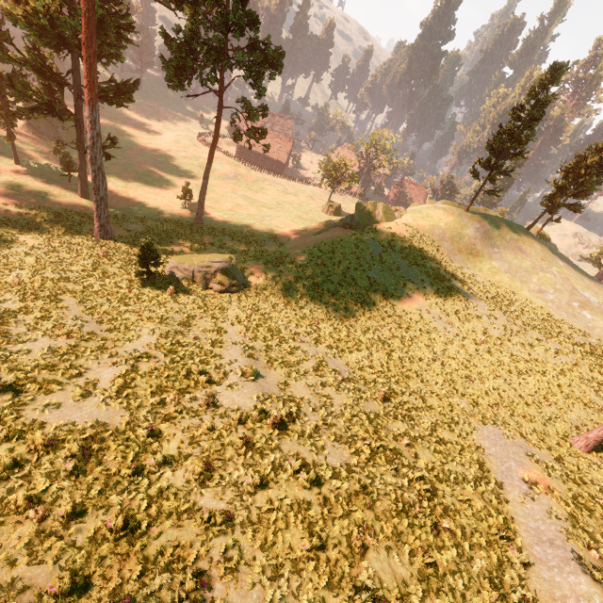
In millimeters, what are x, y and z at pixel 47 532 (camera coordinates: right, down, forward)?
(-5612, 5113, 6664)

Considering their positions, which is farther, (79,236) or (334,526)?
(79,236)

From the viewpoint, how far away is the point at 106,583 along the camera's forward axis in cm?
614

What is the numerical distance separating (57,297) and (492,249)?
42.5m

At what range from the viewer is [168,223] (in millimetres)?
34438

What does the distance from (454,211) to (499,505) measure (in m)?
37.0

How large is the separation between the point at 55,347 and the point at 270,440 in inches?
408

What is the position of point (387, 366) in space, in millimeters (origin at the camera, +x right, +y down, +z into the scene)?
(5625, 4272, 19672)

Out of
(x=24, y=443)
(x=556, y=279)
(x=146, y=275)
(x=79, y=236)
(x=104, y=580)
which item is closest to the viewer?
(x=104, y=580)

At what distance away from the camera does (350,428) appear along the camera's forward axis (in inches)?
487

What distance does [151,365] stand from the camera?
42.3 feet

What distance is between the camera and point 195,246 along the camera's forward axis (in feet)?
102

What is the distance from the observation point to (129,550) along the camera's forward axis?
22.2ft

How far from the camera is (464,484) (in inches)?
463

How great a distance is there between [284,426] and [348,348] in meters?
10.4

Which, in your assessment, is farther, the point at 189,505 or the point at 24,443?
the point at 24,443

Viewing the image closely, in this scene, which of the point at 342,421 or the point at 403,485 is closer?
the point at 403,485

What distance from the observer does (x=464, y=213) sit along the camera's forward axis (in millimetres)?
40000

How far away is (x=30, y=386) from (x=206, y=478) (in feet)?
24.1

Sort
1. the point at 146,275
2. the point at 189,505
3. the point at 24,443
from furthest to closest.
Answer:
the point at 146,275 → the point at 24,443 → the point at 189,505

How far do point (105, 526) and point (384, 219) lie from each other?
117 ft

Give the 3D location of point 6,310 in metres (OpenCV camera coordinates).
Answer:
(-15.20, 0.46, 15.52)

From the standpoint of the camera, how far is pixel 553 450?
15.4m
